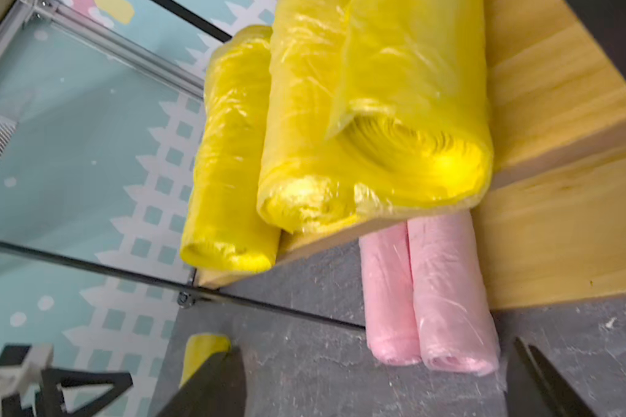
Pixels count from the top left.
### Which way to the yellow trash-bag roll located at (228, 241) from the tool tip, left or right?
Left.

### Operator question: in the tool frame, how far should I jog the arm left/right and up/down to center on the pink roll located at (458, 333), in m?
0.054 meters right, 0.124 meters down.

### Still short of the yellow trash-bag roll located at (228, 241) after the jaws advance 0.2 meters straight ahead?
Nope.

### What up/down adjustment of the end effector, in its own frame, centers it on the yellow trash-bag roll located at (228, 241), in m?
0.038 meters down.

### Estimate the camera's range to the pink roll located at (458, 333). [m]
Around 0.258 meters.

